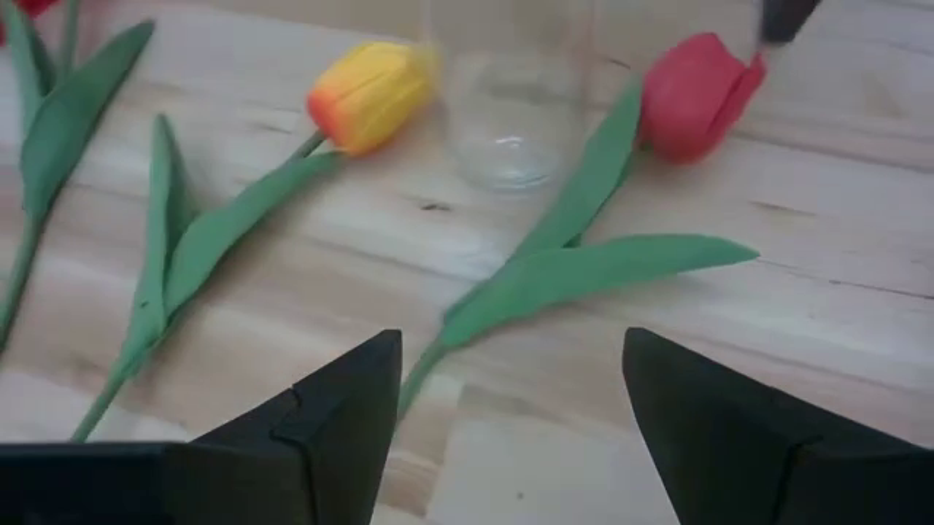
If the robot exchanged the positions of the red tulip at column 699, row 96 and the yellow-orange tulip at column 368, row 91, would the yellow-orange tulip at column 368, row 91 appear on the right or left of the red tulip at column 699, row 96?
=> right
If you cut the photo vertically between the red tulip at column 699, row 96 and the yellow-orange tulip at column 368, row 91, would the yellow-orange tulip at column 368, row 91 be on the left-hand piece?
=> yes
